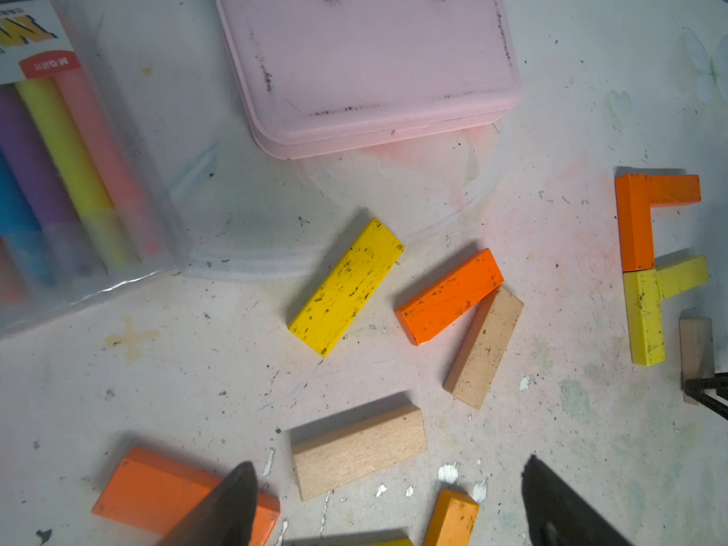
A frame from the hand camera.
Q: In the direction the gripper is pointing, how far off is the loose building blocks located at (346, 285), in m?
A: That'd be 0.116 m.
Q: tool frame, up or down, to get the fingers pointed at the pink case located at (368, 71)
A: It's up in the gripper's frame.
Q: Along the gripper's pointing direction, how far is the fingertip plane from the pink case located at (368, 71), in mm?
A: Roughly 163 mm ahead of the tips.
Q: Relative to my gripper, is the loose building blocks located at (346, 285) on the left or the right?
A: I'd say left.
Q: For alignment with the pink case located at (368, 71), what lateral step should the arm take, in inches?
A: My estimate is 0.5 in left.
